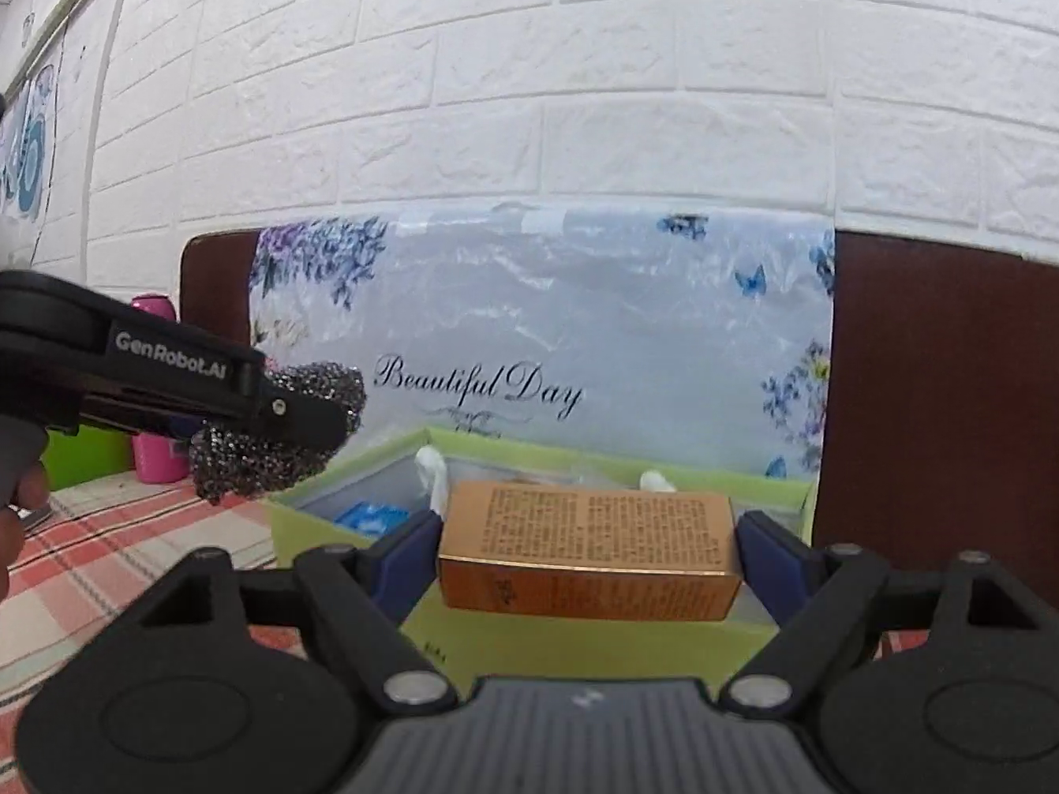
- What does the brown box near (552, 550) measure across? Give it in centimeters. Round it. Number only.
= 3
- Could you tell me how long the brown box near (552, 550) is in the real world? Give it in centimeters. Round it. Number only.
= 7
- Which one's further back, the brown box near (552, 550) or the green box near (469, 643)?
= green box
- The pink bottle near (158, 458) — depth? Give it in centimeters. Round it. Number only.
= 50
